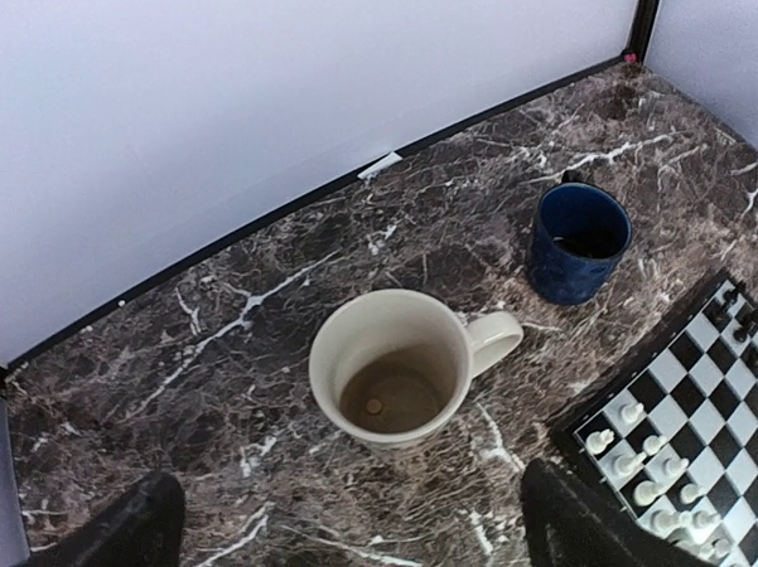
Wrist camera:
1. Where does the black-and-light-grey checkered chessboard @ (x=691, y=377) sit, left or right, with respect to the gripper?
Easy: right.
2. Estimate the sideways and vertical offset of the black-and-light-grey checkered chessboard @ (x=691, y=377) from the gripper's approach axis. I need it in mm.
It's 312 millimeters to the right and 125 millimeters down.
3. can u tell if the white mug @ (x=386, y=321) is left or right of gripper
The answer is right.
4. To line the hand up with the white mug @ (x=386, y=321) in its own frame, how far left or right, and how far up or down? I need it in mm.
The sideways and vertical offset from the gripper's axis to the white mug @ (x=386, y=321) is 25 millimeters to the right and 61 millimeters down.
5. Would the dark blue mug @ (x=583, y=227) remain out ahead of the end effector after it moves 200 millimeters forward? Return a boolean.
True
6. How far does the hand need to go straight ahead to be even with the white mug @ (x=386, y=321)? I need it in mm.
Something like 182 millimeters.
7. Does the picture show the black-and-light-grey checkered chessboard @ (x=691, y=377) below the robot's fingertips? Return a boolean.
False.
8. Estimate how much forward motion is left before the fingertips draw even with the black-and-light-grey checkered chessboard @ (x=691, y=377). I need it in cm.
Roughly 16.9 centimeters.
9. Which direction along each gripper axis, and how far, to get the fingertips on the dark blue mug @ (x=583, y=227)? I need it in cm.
The TCP reaches the dark blue mug @ (x=583, y=227) after a tool-frame translation of 23.0 centimeters to the right, 3.2 centimeters down and 30.0 centimeters forward.
